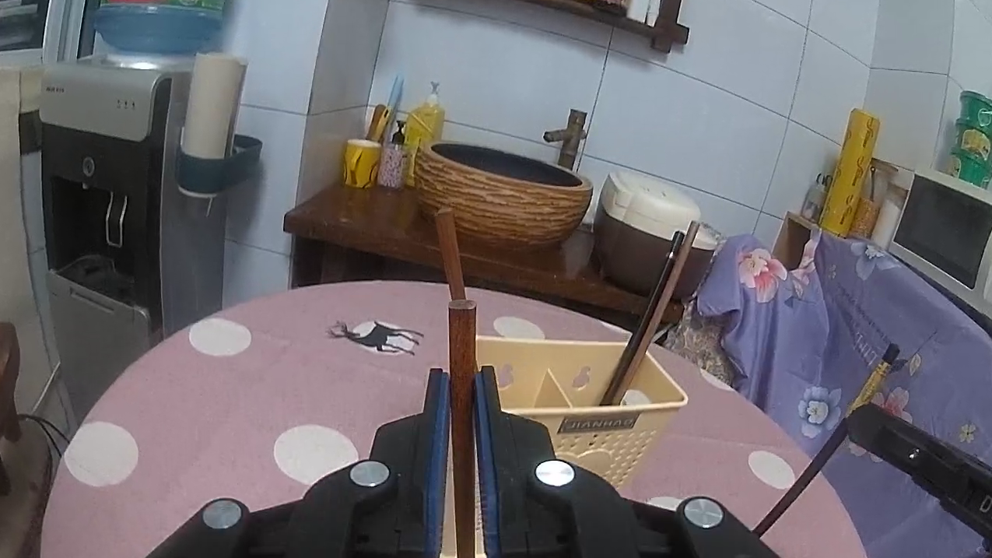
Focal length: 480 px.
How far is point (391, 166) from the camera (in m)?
1.136
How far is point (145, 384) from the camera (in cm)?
36.4
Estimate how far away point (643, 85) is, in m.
1.155
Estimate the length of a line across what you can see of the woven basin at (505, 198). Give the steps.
Physical span: about 35.0 cm
Edge pixels: (412, 178), (582, 218)
Span in pixels = sqrt((582 - 412)^2 + (218 - 178)^2) = 175 px
